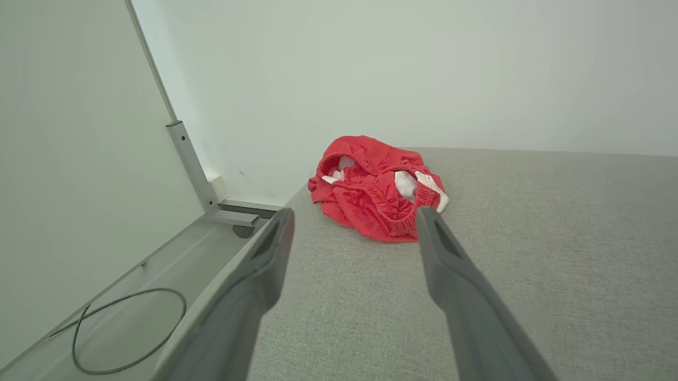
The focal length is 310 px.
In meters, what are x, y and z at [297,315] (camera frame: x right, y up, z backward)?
(-0.039, -0.117, -0.279)

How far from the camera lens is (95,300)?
2.429ft

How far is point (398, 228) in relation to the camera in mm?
314

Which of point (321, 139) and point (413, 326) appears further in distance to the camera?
point (321, 139)

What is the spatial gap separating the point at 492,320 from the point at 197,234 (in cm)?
114.3

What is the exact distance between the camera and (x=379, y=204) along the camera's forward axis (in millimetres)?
337

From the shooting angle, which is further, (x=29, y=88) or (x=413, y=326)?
(x=29, y=88)

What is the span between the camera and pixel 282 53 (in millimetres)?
775

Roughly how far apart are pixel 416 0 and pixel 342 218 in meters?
0.495

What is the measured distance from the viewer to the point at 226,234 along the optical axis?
1139 millimetres

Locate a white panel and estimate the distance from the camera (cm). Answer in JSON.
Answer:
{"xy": [44, 157], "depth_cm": 63.7}

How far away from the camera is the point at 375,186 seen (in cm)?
36.6

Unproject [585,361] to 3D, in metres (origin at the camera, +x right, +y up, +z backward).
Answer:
(0.175, -0.121, -0.195)

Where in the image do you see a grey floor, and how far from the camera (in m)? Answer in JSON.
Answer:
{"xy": [27, 370], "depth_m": 0.628}

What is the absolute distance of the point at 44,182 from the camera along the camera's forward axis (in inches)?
25.09

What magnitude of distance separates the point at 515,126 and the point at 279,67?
22.67 inches

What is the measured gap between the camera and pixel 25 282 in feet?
1.990

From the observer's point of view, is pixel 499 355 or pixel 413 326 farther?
pixel 413 326

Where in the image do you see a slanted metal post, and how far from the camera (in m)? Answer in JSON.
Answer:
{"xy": [192, 164], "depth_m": 0.976}

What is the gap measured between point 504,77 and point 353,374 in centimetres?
61.5
